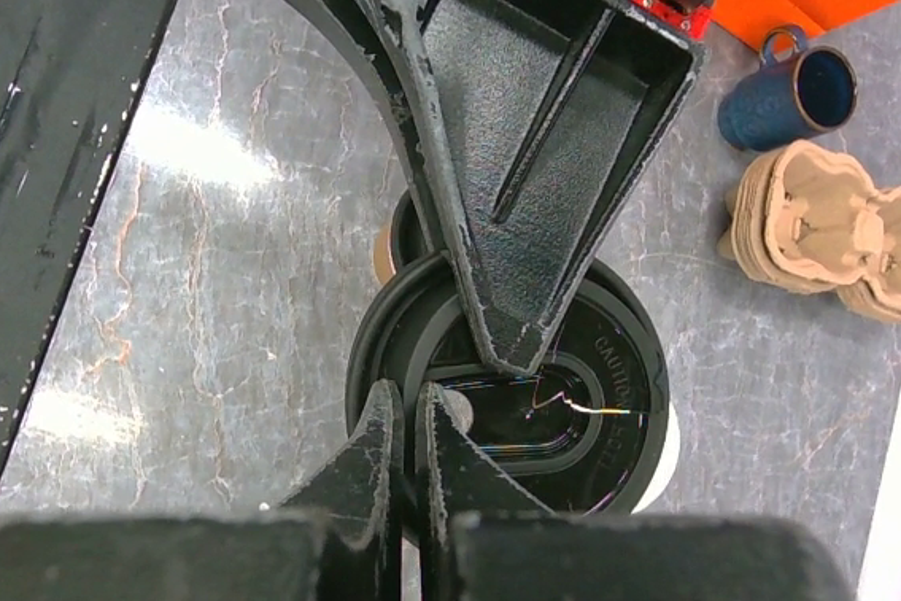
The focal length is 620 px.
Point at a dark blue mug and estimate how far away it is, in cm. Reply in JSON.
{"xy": [800, 96], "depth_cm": 49.2}
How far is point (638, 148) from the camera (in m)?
0.139
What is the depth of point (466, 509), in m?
0.080
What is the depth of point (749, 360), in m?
0.532
